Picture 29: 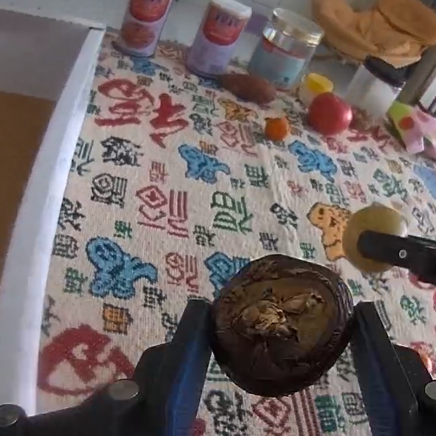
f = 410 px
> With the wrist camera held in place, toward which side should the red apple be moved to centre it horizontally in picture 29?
left
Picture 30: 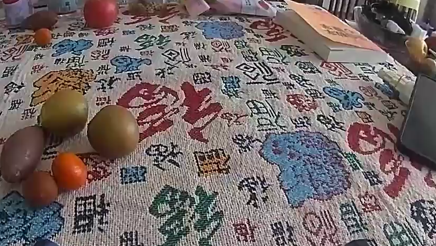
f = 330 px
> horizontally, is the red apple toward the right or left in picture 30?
left
